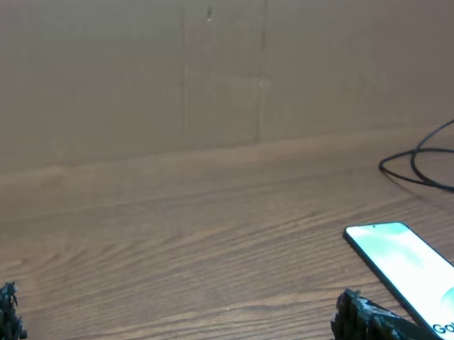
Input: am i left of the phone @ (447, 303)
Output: Yes.
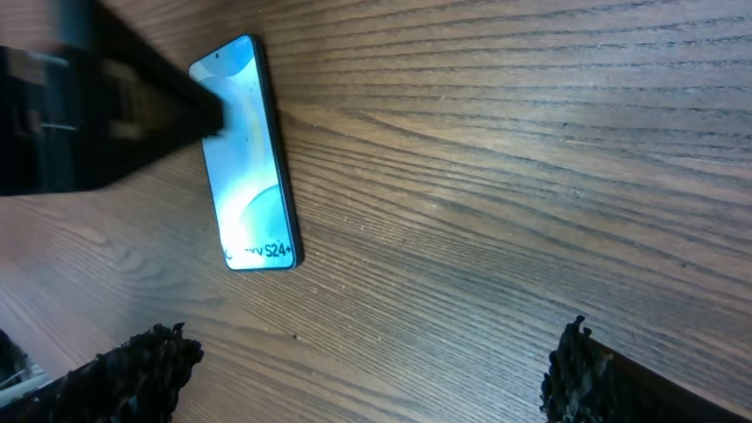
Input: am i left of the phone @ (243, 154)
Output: No.
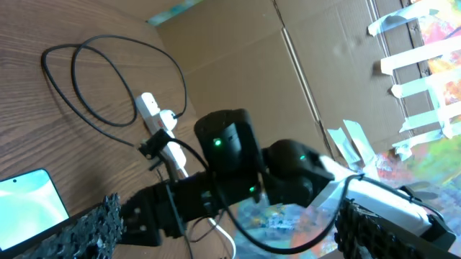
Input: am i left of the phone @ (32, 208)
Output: No.
